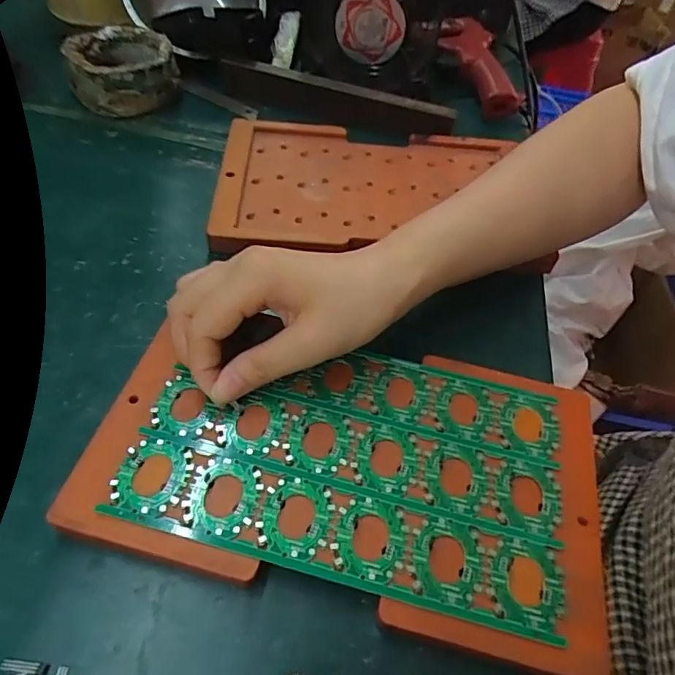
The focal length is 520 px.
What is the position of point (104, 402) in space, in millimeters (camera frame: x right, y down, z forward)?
(-121, 34, 269)

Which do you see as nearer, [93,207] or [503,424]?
[503,424]

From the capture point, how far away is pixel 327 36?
452 millimetres

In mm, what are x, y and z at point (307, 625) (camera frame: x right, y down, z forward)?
(-12, 121, 217)

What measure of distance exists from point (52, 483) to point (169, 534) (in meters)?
0.07

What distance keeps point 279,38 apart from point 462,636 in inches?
19.95

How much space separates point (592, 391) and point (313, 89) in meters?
0.67

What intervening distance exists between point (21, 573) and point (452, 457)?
7.85 inches

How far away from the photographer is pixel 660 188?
28.1 centimetres

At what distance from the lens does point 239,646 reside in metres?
0.21

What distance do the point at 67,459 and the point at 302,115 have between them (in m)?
0.34

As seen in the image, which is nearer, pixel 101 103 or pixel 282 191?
pixel 282 191

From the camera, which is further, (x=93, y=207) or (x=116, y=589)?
(x=93, y=207)

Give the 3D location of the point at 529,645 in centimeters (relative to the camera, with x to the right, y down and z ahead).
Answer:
(7.7, 12.4, 20.7)

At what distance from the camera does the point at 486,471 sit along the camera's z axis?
0.831 feet

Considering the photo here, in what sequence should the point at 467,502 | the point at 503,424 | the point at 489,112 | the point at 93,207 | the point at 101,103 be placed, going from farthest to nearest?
the point at 489,112 → the point at 101,103 → the point at 93,207 → the point at 503,424 → the point at 467,502

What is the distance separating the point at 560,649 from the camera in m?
0.21

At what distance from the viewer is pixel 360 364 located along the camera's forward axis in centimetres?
28.4

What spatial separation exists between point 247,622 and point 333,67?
0.45 metres

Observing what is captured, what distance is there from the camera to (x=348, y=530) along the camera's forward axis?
0.752 feet

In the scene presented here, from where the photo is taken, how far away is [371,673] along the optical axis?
0.21m

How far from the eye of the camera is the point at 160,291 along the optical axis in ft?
1.05

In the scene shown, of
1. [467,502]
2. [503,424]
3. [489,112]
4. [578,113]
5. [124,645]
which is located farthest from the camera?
[489,112]
